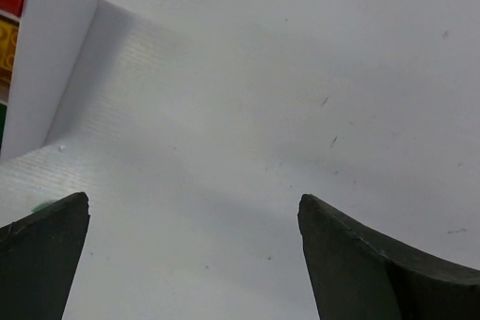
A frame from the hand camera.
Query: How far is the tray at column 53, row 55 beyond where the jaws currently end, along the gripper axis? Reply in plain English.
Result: 13.7 cm ahead.
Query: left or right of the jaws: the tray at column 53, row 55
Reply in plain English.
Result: Going by the photo, left.
